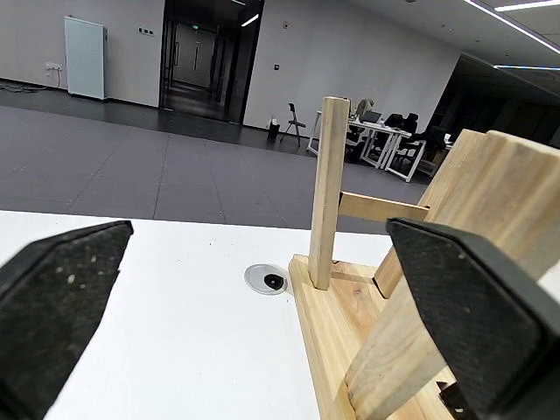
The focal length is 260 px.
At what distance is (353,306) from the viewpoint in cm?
31.4

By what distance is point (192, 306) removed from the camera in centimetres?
28.7

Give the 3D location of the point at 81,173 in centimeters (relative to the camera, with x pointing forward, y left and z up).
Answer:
(205.1, 147.3, 33.8)

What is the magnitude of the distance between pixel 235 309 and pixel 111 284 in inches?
8.80

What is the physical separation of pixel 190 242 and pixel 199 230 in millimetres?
35

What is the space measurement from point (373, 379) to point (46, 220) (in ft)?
1.362

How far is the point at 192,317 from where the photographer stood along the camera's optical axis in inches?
10.83

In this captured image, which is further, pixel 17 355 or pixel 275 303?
pixel 275 303

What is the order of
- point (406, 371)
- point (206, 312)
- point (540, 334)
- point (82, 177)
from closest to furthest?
point (540, 334)
point (406, 371)
point (206, 312)
point (82, 177)

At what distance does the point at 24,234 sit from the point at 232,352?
28.9cm

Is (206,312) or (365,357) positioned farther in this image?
(206,312)

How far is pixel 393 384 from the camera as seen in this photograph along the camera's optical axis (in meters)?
0.180

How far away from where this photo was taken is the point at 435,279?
0.230 feet

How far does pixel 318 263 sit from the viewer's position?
1.061ft

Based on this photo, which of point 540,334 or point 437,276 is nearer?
point 540,334

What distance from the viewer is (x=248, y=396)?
21.9cm

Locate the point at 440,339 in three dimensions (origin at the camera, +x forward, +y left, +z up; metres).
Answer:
(0.069, -0.043, -0.032)

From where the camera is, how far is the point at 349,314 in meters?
0.300

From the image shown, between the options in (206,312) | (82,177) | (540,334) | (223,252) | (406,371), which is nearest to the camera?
(540,334)

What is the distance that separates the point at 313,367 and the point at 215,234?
9.39 inches

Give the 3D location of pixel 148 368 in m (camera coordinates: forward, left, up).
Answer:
(0.220, 0.103, -0.125)

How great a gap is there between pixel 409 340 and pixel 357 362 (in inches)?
2.51

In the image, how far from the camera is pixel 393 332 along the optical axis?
0.602ft
